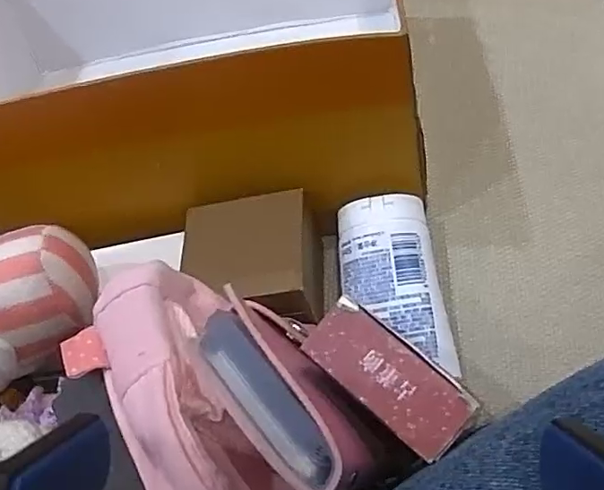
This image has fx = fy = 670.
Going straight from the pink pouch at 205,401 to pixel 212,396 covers 3 millimeters.
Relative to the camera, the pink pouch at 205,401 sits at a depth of 202 millimeters.
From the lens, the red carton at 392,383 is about 190 millimeters away.
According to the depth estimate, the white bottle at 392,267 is 300 millimeters from the camera.
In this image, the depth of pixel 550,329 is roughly 304 millimeters.
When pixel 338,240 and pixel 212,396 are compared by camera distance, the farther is pixel 338,240.
